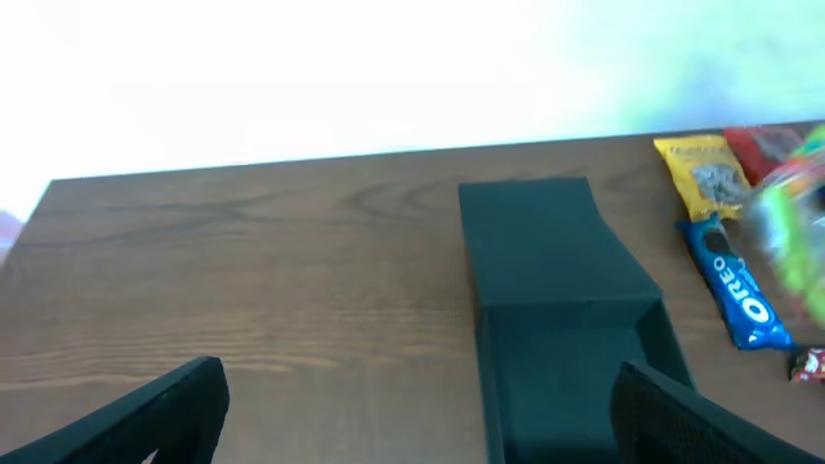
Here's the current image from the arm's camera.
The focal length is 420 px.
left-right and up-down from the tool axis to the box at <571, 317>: 18.2 cm right and 23.1 cm down
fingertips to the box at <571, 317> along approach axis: 32.3 cm
